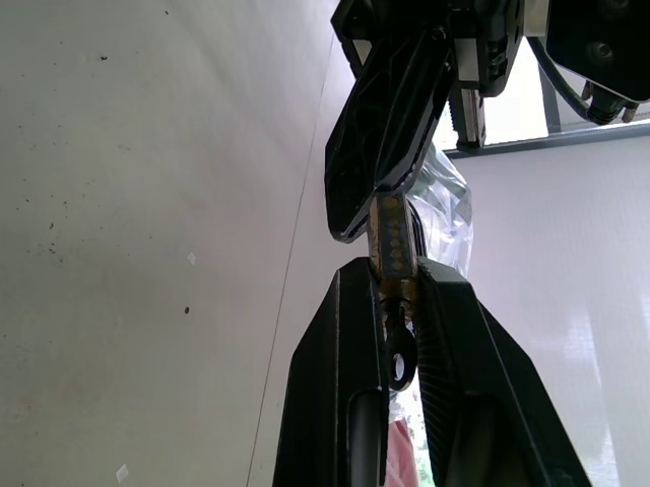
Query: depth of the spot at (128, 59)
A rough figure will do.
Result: Looks like 19 cm.
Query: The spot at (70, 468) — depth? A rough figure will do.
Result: Estimated at 14 cm.
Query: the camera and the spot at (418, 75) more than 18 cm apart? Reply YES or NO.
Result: NO.
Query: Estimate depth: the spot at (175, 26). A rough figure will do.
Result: Its depth is about 23 cm.
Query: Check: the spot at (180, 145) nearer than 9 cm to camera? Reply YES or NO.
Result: NO.
